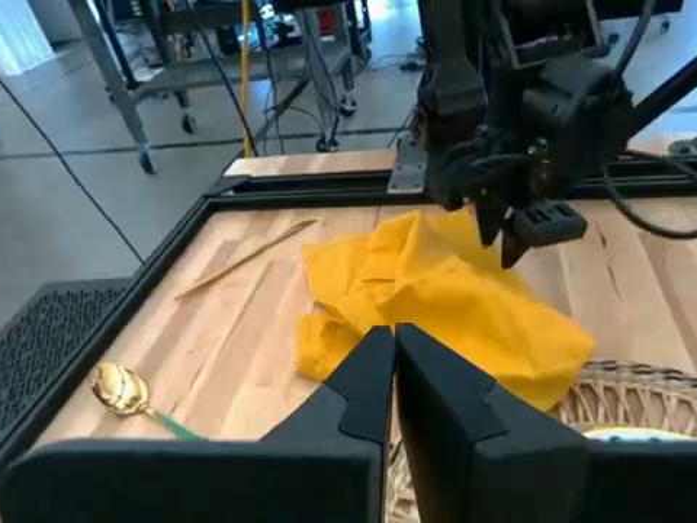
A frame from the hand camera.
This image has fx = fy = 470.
- Let me know the depth of the spot at pixel 584,167. (in centimeters)
- 35.0 centimeters
- Is the spot at pixel 230,80 more in the foreground than the spot at pixel 312,314?
- no
- Can you tell me whether the spot at pixel 520,394 or the spot at pixel 372,465 is closer to the camera?
- the spot at pixel 372,465
- How far does the spot at pixel 9,297 lie from the point of view of this shot in centimeters?
- 203.1 centimeters
